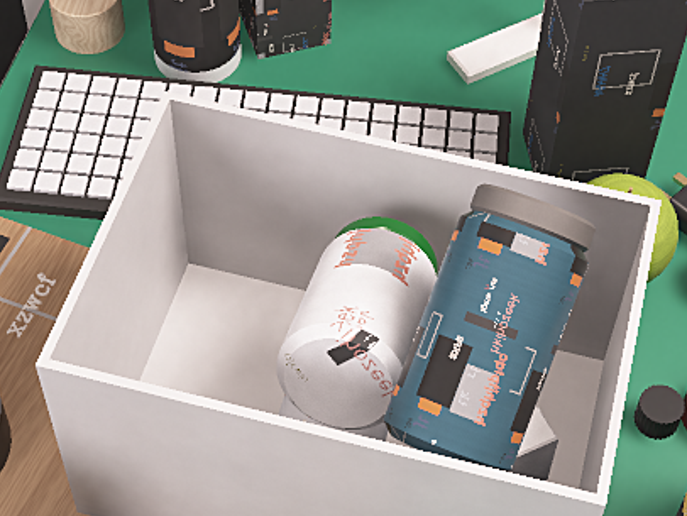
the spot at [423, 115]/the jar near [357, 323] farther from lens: The spot at [423, 115].
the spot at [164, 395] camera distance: 75.9 centimetres.
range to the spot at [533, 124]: 105.3 centimetres.
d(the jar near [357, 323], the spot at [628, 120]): 30.0 centimetres.
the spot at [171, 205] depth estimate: 93.7 centimetres.
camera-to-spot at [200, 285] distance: 100.3 centimetres.
